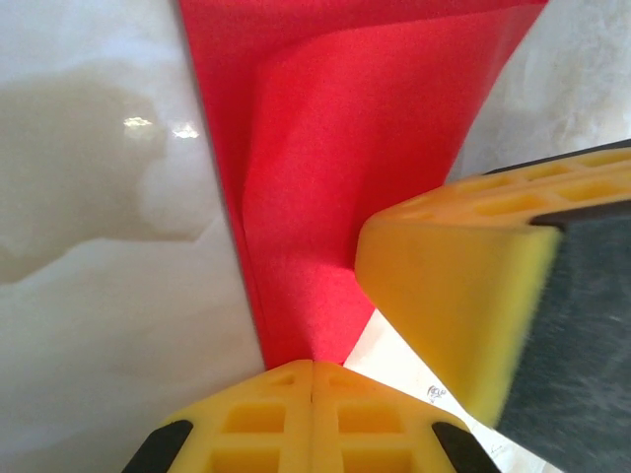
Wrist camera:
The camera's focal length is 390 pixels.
What's the depth to the spot at (413, 254)?
[A] 30.7 centimetres [B] 7.2 centimetres [C] 14.9 centimetres [D] 63.6 centimetres
B
What's the depth to the spot at (223, 432)?
[A] 6.3 centimetres [B] 13.6 centimetres
A
What's the depth to the spot at (415, 373)?
[A] 26.0 centimetres [B] 12.3 centimetres [C] 5.8 centimetres
B
What's the depth to the spot at (452, 258)?
[A] 4.2 centimetres [B] 9.4 centimetres [C] 14.0 centimetres [D] 6.3 centimetres
D
What's the depth to the spot at (450, 234)?
[A] 6.3 centimetres [B] 11.3 centimetres
A
What's the depth to the spot at (580, 165)?
[A] 8.0 centimetres [B] 3.7 centimetres [C] 17.4 centimetres
A
